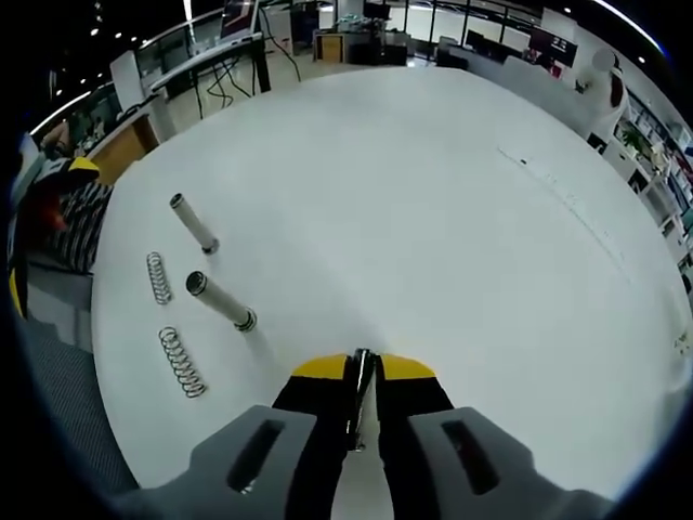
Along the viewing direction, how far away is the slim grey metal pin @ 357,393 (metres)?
0.110
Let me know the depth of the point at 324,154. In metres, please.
0.234
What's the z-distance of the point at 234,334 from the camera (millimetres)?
130
